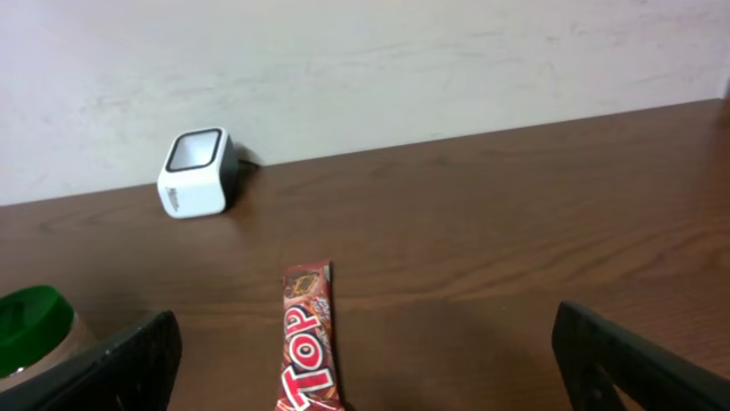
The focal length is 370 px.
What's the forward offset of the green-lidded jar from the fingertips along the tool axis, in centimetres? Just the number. 11
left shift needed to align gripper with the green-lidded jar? Yes.
